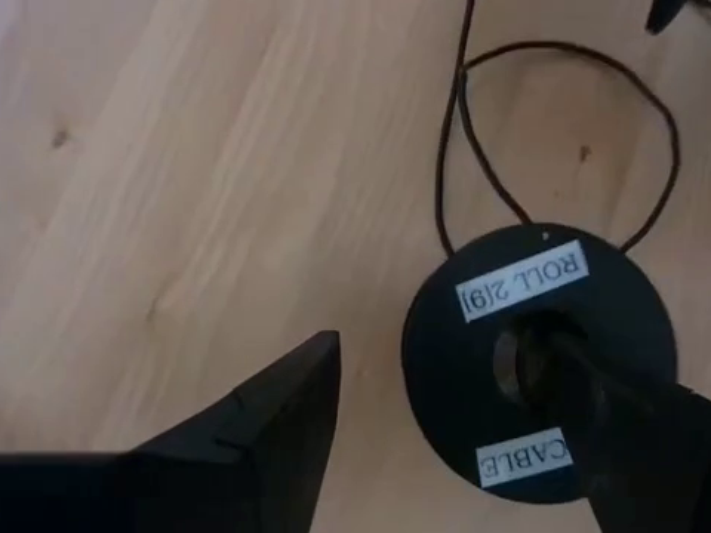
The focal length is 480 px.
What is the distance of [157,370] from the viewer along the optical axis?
0.510ft

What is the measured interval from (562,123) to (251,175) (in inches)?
4.18

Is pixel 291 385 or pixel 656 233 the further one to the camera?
pixel 656 233

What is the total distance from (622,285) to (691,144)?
0.08 metres

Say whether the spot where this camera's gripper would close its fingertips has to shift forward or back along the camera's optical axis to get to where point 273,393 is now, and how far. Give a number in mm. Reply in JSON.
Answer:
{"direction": "back", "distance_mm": 32}

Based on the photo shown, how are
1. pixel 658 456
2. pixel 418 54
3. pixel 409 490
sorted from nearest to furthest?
pixel 658 456 < pixel 409 490 < pixel 418 54

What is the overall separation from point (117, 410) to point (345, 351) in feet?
0.24

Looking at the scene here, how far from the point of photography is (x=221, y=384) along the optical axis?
0.15 m

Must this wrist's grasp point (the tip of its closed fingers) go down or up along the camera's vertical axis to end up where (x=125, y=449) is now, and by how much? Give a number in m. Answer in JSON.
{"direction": "down", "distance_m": 0.036}

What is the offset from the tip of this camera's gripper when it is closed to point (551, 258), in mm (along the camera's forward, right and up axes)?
(6, 28, 22)

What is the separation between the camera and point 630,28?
6.32 inches

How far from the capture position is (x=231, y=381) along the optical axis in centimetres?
15.3

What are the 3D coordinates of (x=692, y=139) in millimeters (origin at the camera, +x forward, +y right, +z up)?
(153, 115, 43)

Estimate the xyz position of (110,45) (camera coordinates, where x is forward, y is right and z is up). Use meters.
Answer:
(0.174, -0.084, 0.077)

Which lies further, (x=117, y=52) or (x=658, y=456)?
(x=117, y=52)

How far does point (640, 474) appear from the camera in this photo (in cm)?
6.8

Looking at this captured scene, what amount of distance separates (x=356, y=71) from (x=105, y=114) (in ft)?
0.28

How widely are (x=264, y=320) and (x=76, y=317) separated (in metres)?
0.06

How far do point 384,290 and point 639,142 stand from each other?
100 mm

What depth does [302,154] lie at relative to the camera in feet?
0.53

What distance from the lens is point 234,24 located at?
172mm

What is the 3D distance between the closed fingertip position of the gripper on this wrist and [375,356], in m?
0.05

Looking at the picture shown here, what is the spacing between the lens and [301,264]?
0.515 feet

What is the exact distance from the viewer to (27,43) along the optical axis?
0.579 feet

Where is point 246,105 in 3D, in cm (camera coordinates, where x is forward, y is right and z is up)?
(16.7, -3.6, 5.4)

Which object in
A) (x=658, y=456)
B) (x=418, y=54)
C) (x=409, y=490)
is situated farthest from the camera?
(x=418, y=54)

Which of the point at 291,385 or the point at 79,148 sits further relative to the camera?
the point at 79,148
